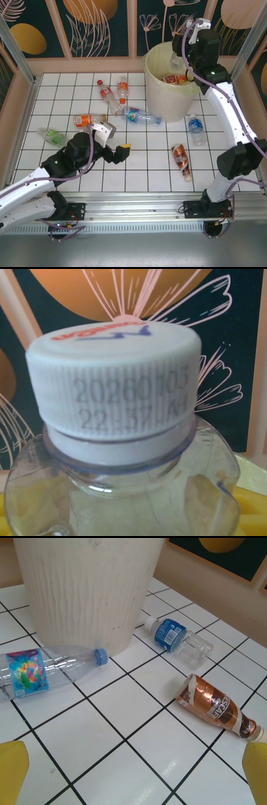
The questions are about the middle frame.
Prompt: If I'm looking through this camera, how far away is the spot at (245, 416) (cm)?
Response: 40.4

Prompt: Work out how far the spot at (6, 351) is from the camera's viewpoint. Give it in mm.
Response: 358

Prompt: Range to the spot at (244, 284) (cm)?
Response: 28.0

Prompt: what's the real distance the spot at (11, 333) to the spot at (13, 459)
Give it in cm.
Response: 34.8

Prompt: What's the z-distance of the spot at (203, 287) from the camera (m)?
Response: 0.284

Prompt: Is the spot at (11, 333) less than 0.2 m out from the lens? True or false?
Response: False.

